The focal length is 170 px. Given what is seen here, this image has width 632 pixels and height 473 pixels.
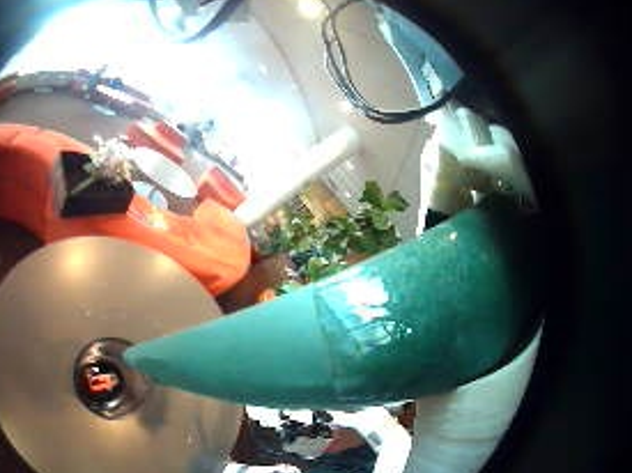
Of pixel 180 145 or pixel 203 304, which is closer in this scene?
pixel 203 304

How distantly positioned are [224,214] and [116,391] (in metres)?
2.628

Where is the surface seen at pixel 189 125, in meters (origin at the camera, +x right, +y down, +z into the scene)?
(-2.945, -3.308, 3.512)

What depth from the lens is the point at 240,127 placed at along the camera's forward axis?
4.264 m

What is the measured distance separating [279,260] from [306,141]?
371.7 cm

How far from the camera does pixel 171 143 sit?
2315mm

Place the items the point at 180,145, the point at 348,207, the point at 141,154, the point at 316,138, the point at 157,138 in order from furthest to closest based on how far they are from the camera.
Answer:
the point at 348,207, the point at 316,138, the point at 180,145, the point at 157,138, the point at 141,154

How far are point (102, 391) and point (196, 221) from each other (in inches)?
71.46

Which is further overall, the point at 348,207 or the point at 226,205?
the point at 348,207

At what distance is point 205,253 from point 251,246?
2.303 m

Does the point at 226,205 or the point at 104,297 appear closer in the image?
the point at 104,297

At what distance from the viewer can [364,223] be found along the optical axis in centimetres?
187.4

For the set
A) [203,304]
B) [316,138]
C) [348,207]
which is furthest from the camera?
[348,207]

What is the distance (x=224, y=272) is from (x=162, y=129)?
326.7cm

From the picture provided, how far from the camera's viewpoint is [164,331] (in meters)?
0.332

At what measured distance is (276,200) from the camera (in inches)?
129.53

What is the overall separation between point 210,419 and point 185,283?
0.545m

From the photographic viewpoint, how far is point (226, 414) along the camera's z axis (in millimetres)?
329

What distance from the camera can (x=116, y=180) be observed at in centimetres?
47.8

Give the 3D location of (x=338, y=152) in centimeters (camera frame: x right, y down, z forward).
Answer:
(53.6, -162.9, 346.1)

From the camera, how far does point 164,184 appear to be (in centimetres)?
132.3

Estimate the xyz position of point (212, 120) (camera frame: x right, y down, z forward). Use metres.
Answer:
(-2.383, -3.388, 3.803)

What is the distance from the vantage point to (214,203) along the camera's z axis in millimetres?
2354
